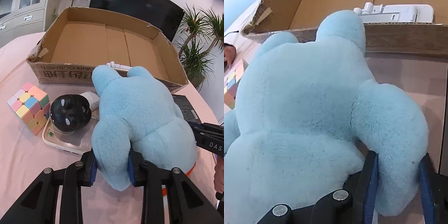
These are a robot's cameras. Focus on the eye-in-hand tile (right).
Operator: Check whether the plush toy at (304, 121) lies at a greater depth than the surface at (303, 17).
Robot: no
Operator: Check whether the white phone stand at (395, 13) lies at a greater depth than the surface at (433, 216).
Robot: yes
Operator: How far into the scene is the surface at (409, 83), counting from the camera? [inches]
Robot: around 8.0 in
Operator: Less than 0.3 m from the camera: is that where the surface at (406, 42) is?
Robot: yes
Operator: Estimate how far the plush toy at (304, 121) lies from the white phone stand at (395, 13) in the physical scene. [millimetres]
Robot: around 191 mm
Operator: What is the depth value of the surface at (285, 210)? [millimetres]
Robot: around 75 mm
